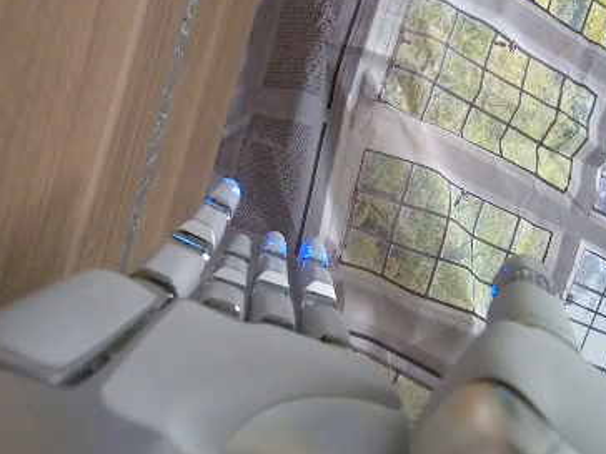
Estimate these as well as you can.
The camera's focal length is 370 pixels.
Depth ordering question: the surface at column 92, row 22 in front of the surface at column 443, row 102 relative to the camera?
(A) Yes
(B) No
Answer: A
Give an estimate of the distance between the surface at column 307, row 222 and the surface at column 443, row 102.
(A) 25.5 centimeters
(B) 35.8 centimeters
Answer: A
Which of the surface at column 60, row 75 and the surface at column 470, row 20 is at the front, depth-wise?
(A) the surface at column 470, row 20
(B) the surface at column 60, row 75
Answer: B
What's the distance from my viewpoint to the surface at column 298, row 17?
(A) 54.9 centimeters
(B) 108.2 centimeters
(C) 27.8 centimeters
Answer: A
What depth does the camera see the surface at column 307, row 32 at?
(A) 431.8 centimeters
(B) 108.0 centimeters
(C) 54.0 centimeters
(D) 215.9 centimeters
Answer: C
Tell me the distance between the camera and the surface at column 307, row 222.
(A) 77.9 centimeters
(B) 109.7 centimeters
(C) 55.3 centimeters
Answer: C
